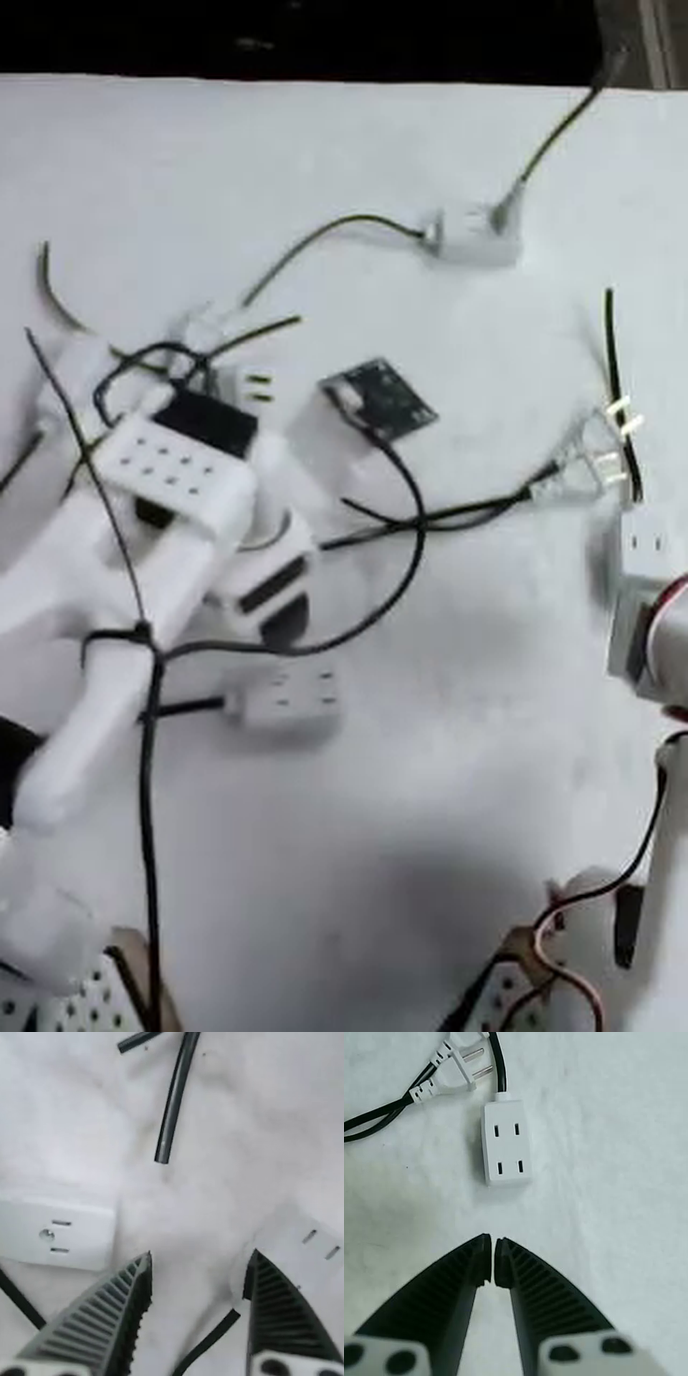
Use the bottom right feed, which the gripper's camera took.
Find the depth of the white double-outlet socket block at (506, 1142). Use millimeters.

187

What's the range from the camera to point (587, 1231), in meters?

0.208

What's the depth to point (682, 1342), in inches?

8.2

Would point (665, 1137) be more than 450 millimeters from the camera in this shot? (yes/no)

no

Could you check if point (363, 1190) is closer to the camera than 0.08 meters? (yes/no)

no

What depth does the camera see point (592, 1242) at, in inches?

8.2

